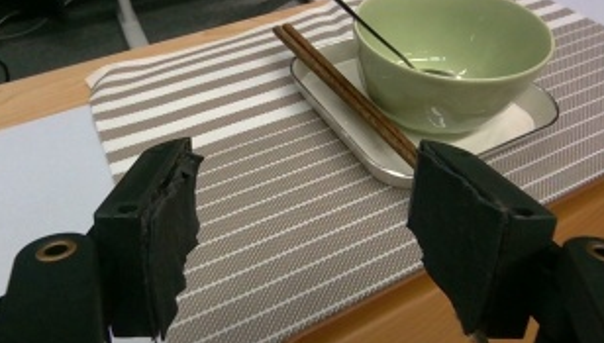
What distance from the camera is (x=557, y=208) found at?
0.252 m

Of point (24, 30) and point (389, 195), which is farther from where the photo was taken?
point (24, 30)

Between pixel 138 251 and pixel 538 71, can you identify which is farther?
pixel 538 71

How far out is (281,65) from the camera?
0.356m

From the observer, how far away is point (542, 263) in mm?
77

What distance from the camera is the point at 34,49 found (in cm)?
144.6

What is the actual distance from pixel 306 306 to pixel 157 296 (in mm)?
151

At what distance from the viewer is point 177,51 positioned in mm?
388

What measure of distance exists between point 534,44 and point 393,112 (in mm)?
98

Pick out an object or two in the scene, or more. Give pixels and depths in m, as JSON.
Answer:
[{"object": "chopsticks", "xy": [344, 93], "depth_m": 0.293}, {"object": "green bowl", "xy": [461, 49], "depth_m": 0.325}, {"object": "white dish", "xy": [524, 118], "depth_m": 0.314}]

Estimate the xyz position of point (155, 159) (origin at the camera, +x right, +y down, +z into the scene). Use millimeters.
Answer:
(-31, -3, 89)

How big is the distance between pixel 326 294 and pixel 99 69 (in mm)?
288

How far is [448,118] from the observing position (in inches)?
10.47

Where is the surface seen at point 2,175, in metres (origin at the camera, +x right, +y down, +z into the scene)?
(-0.197, 0.003, 0.263)

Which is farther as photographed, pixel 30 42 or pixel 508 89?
pixel 30 42

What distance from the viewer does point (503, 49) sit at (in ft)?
0.998

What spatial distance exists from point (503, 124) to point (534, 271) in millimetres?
258

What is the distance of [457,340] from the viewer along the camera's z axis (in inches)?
8.08
